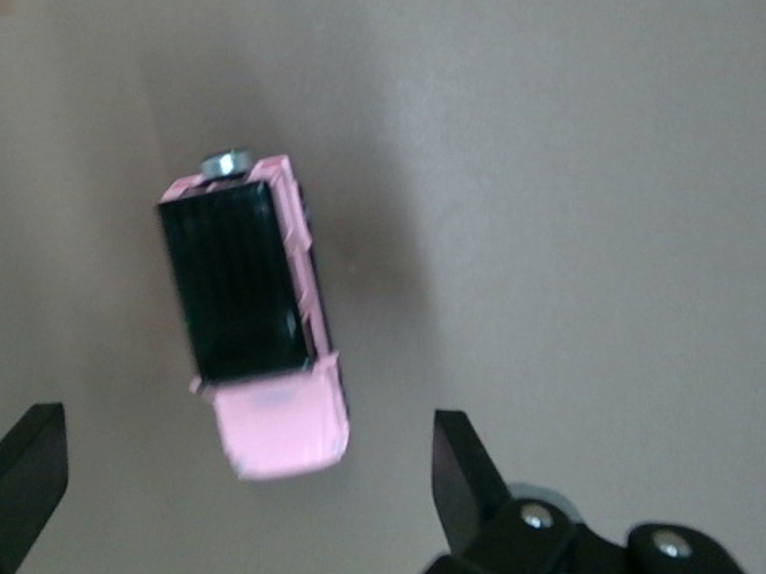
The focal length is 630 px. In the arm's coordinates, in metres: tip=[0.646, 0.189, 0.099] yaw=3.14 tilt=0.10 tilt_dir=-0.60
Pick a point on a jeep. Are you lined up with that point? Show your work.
Jeep: pixel (246, 293)
Where the gripper would land: (270, 376)
Error right in the image ≈ -0.007 m
Error up in the image ≈ 0.027 m
Image right, in the arm's axes = (cos(yaw), sin(yaw)) = (cos(3.14), sin(3.14)) = (-1.000, 0.002)
Image up, in the arm's axes = (-sin(yaw), cos(yaw)) = (-0.002, -1.000)
Move = error right × image right + error up × image up = -0.007 × (-1.000, 0.002) + 0.027 × (-0.002, -1.000) = (0.007, -0.027) m
New position = tip + move = (0.646, 0.189) + (0.007, -0.027) = (0.653, 0.162) m
Length of the move = √(0.007² + (-0.027)²) = 0.028 m
Lined up (within 0.02 m)? 0.028 ≥ 0.02, so no
